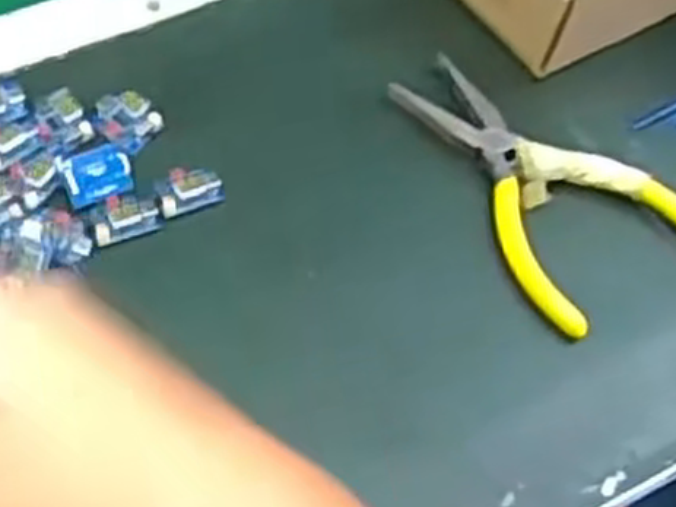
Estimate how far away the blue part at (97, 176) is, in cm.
49.2
